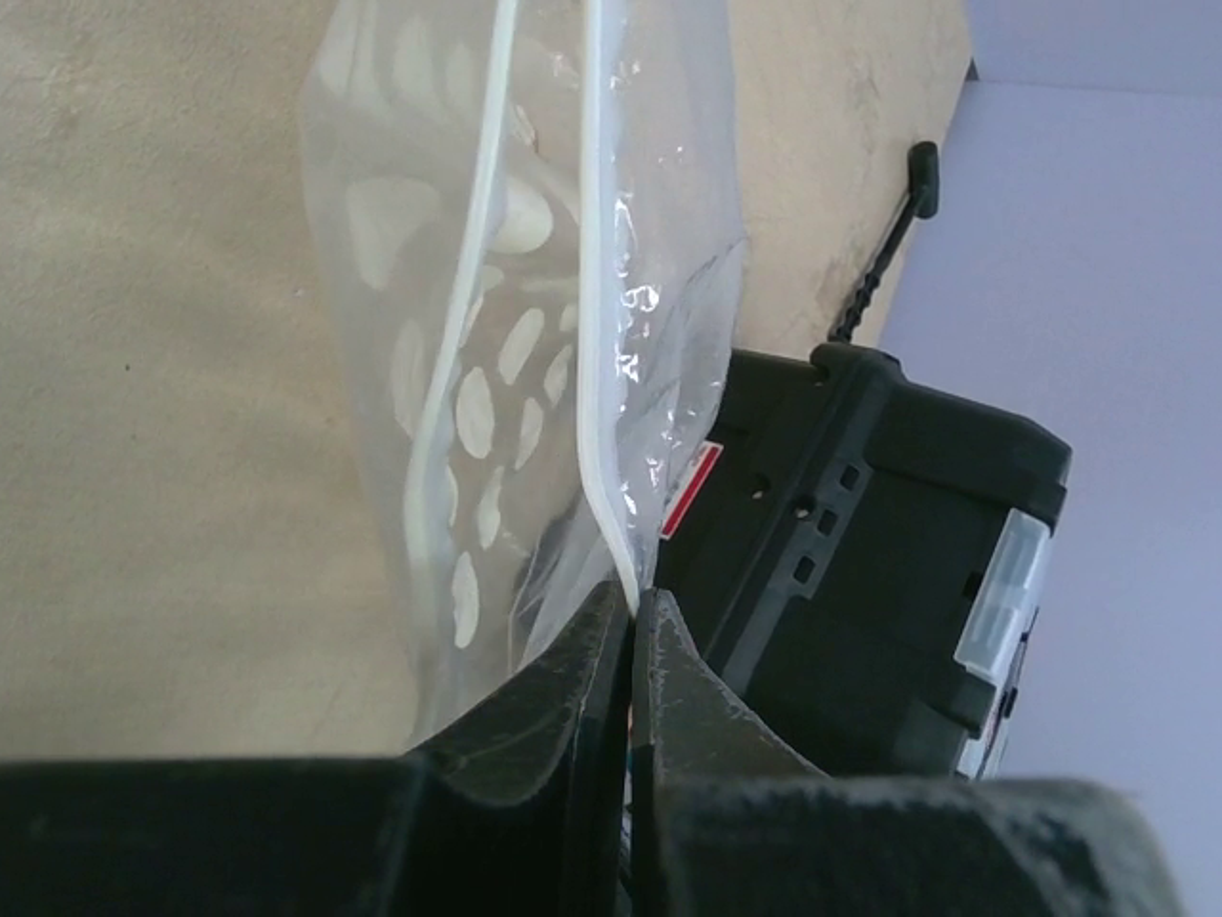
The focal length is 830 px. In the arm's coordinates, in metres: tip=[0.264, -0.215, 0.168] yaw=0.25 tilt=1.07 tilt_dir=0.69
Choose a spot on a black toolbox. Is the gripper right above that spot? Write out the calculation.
Black toolbox: pixel (865, 514)
Where the gripper would land: (145, 414)
Gap right in the picture ≈ 0.207 m
Gap up in the picture ≈ -0.088 m
Picture right, in the arm's axes = (cos(yaw), sin(yaw)) = (cos(0.25), sin(0.25)) = (0.969, 0.247)
Picture up, in the arm's axes = (-sin(yaw), cos(yaw)) = (-0.247, 0.969)
Move = gap right × picture right + gap up × picture up = 0.207 × (0.969, 0.247) + (-0.088) × (-0.247, 0.969) = (0.222, -0.034) m
Goal = tip + move = (0.264, -0.215) + (0.222, -0.034) = (0.486, -0.249) m
Distance to move = √(0.222² + (-0.034)²) = 0.225 m
Lined up (within 0.02 m)? 0.225 ≥ 0.02, so no
